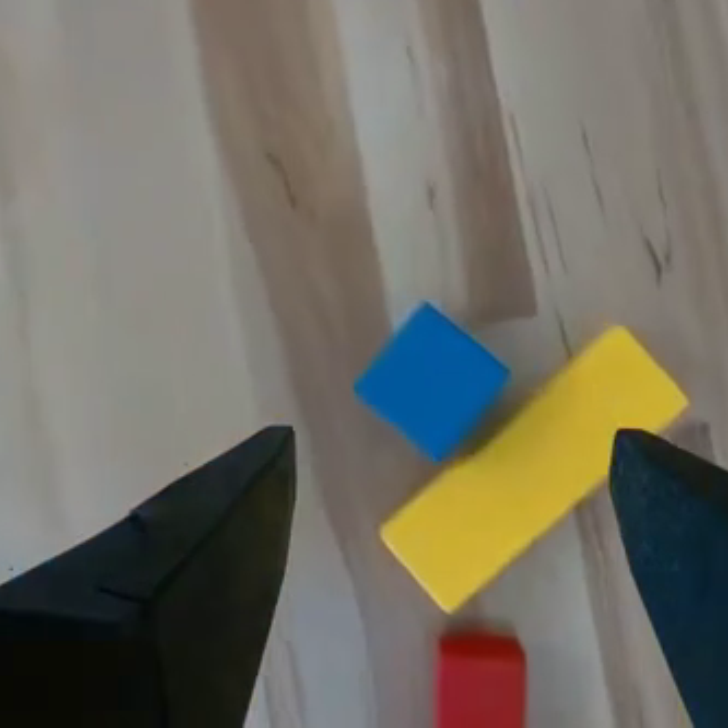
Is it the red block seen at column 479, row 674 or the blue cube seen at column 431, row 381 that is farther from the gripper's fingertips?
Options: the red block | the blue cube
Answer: the red block
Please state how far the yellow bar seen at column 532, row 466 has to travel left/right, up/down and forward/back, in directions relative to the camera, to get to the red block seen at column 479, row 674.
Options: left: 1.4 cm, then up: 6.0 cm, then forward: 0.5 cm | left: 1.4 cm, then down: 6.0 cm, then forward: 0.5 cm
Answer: left: 1.4 cm, then down: 6.0 cm, then forward: 0.5 cm
